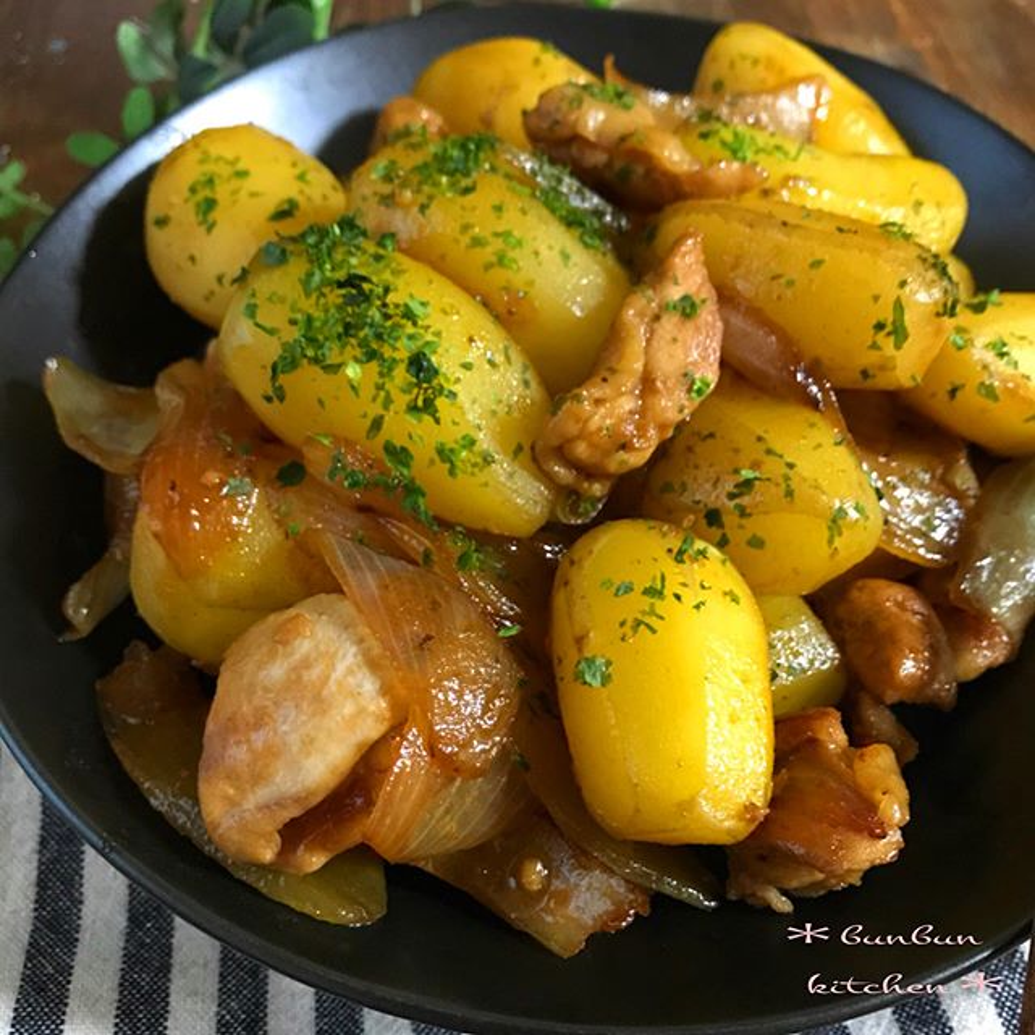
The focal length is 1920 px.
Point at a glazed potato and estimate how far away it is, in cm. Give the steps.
Pixel: (390, 374)
Opposite edges: (251, 267), (552, 497)
Size in the image = √((552 − 251)² + (497 − 267)²) = 379 px
Physical size ≈ 5.8 cm
Distance from the camera = focal length × physical size / size in the image = 1920 × 5.8 / 379 = 29.4 cm
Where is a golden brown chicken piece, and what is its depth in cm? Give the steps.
Pixel: (639, 379)
Opposite edges: (571, 489), (701, 246)
Size in the image = √((701 − 571)² + (489 − 246)²) = 276 px
Physical size ≈ 4.2 cm
Distance from the camera = focal length × physical size / size in the image = 1920 × 4.2 / 276 = 29.2 cm
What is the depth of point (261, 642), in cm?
27.9
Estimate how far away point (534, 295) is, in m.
0.306
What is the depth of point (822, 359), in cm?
30.6
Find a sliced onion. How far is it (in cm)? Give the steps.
Pixel: (168, 783)
Opposite edges: (107, 676), (353, 925)
Size in the image = √((353 − 107)² + (925 − 676)²) = 350 px
Physical size ≈ 5.4 cm
Distance from the camera = focal length × physical size / size in the image = 1920 × 5.4 / 350 = 29.6 cm
